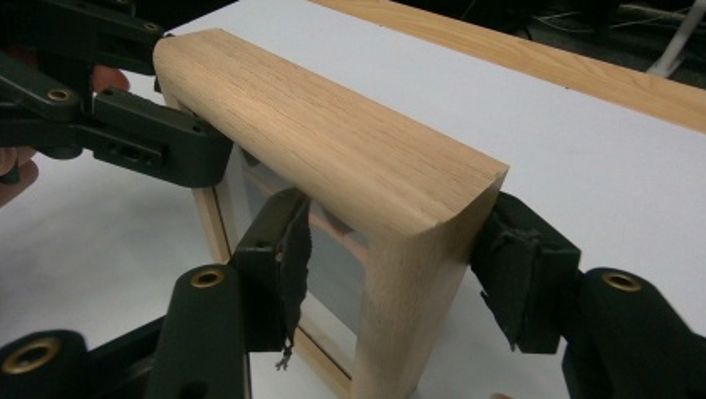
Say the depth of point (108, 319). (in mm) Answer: 192 mm
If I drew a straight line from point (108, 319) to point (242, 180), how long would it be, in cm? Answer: 13.7 cm
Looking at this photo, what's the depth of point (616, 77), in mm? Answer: 331 mm
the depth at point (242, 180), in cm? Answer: 12.1 cm
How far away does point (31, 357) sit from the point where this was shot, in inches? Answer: 2.1 in
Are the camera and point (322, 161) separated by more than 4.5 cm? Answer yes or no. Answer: yes
